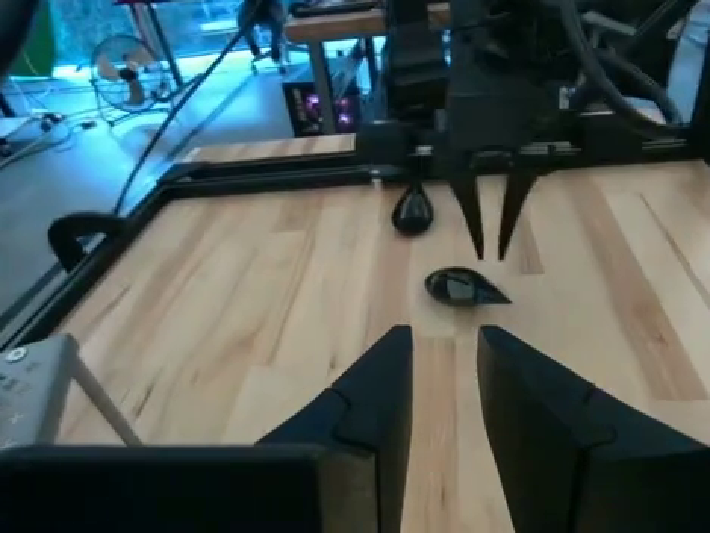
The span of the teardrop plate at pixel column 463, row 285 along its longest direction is 6.5 cm.
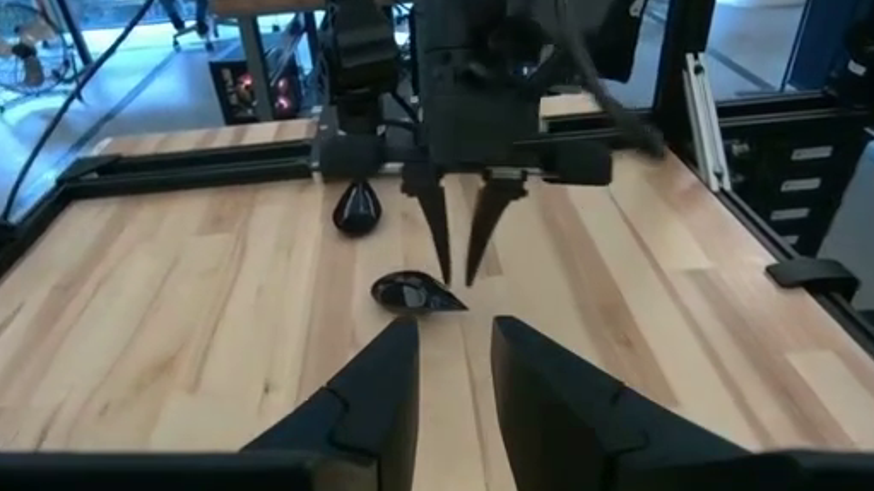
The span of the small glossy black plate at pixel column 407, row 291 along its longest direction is 6.7 cm.
